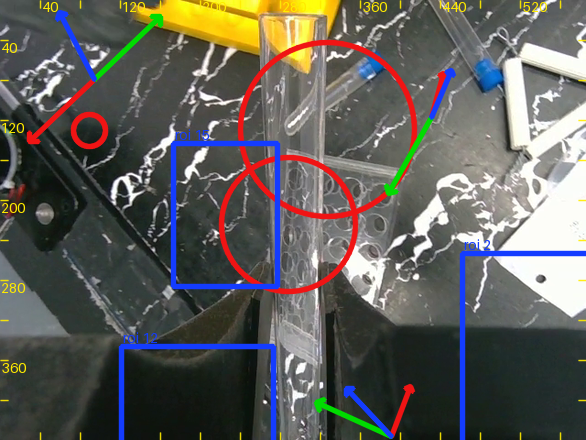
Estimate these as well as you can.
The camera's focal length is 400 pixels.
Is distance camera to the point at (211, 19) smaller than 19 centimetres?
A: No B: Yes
A
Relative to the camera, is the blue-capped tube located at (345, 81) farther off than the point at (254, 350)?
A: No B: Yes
B
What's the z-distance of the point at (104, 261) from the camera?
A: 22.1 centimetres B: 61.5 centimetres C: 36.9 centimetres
C
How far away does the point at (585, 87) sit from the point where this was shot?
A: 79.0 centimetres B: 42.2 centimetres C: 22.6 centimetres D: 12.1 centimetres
C
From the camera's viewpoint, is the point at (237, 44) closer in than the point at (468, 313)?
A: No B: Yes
A
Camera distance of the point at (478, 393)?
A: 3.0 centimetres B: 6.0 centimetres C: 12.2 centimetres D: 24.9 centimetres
A
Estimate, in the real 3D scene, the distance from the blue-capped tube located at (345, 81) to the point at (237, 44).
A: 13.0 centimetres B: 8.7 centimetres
B
